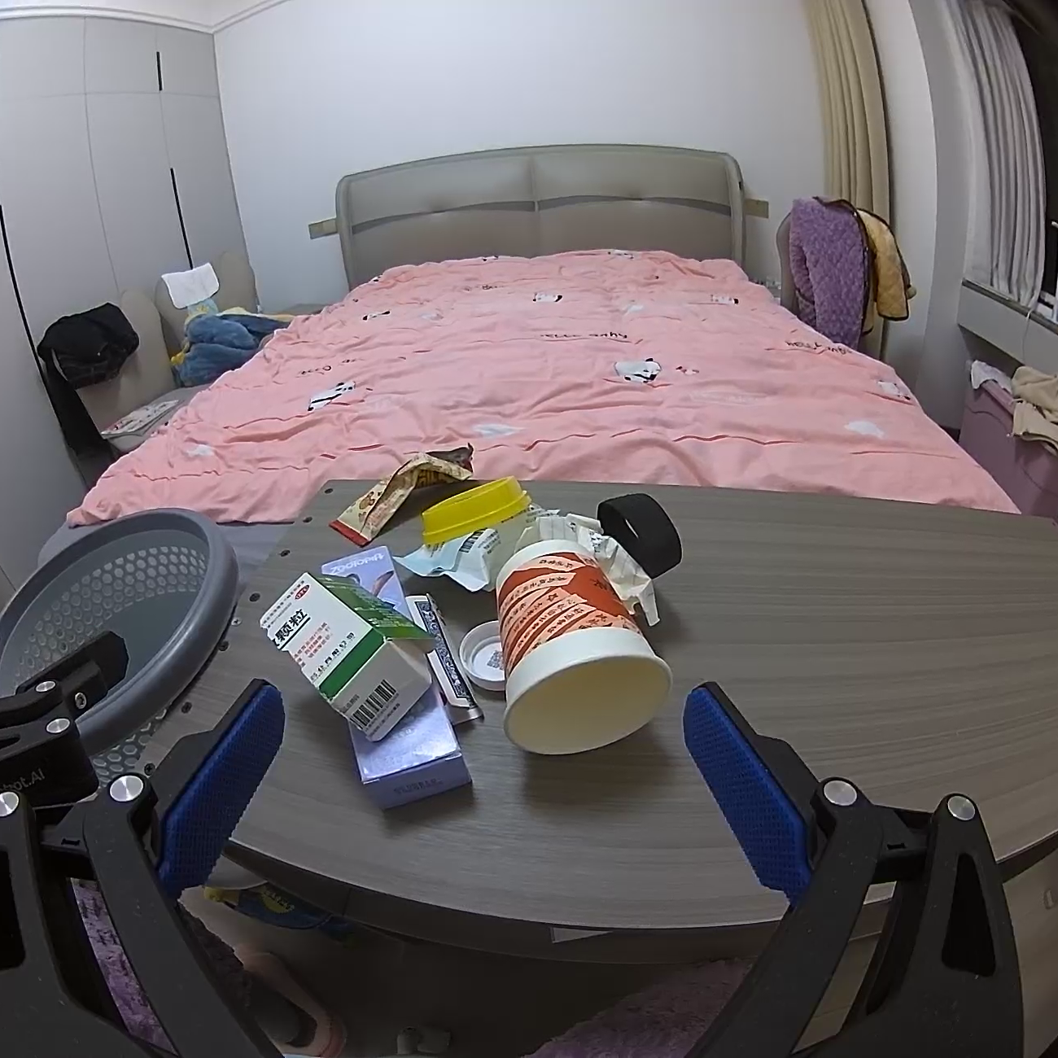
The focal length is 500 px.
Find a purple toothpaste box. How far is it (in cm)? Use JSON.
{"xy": [418, 762], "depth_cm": 18.7}
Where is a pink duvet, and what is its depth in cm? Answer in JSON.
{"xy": [495, 354], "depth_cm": 93.5}
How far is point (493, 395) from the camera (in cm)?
78.7
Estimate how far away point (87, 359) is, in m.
1.192
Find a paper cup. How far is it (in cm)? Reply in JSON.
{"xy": [586, 681], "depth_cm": 17.7}
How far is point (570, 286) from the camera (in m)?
1.550
